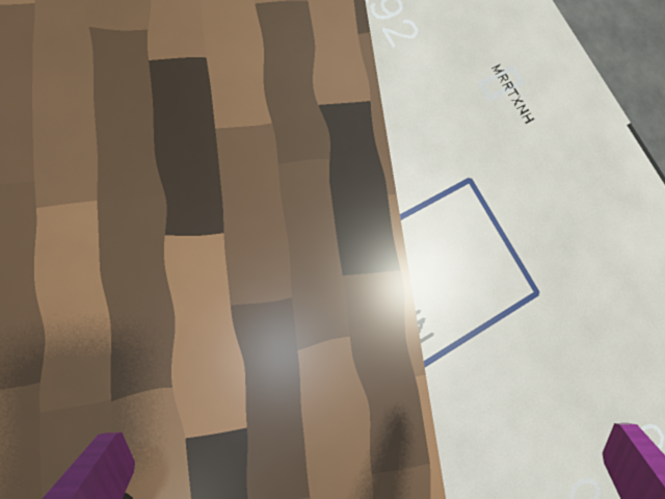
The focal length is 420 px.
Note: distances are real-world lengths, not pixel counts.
**Question:** Say how far pixel (34, 178) is from pixel (531, 218). A rough figure will do.
**Answer:** about 25 cm

**Question:** Quick check: how far is pixel (293, 478) from pixel (654, 152)? A rough figure will do.
**Answer:** about 116 cm

**Question:** Less than 42 cm between the lens and pixel (9, 220)?
**Answer:** yes

**Question:** How far is pixel (654, 152) from me, looking through this camera? A rough figure will do.
**Answer:** about 96 cm

**Question:** By what amount is pixel (591, 47) deeper than pixel (293, 478)? A rough figure will do.
**Answer:** about 80 cm

**Question:** Range to pixel (34, 178)? A rough figure will do.
**Answer:** about 21 cm

